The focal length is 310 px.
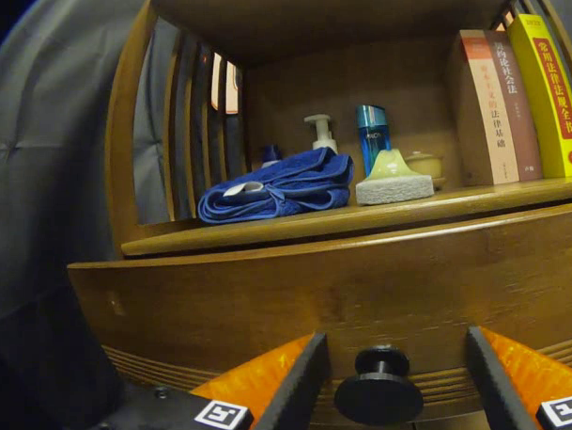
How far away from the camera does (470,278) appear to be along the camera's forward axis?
13.1cm

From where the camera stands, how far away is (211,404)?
0.081 metres

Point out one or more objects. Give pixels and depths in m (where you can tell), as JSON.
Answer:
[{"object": "countertop", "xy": [394, 215]}, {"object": "towel", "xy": [279, 187], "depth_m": 0.390}, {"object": "knob", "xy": [378, 388]}, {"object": "drawer", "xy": [404, 288], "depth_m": 0.143}]

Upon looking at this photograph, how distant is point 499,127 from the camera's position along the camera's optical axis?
13.74 inches

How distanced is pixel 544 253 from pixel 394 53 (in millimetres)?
633

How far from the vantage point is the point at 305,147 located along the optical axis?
66.1cm

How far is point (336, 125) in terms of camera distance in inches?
24.84

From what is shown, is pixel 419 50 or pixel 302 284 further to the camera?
pixel 419 50

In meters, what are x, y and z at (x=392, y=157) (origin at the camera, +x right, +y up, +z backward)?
(0.111, 0.072, -0.311)

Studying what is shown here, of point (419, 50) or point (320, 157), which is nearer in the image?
point (320, 157)

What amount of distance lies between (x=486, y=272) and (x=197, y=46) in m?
0.629

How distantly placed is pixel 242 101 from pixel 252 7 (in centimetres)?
28.1

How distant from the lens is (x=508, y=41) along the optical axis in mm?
318

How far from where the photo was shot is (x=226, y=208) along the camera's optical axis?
1.401 feet

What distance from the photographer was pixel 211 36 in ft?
1.705

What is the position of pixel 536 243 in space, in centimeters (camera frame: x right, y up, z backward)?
(12.5, -1.7, -11.8)

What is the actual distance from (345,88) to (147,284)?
1.951 ft
